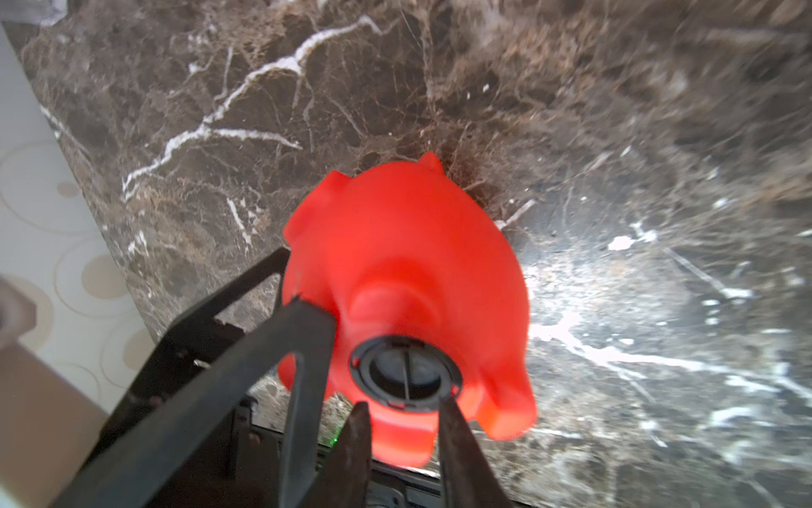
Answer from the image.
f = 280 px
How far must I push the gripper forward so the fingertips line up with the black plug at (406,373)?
1.0 cm more.
